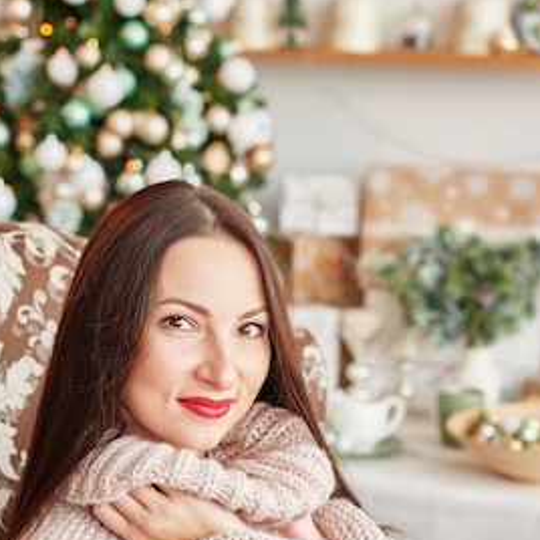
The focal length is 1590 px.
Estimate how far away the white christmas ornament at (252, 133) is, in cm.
360.2
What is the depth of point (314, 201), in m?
3.789
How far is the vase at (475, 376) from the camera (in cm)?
333.6
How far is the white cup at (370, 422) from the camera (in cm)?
295.5
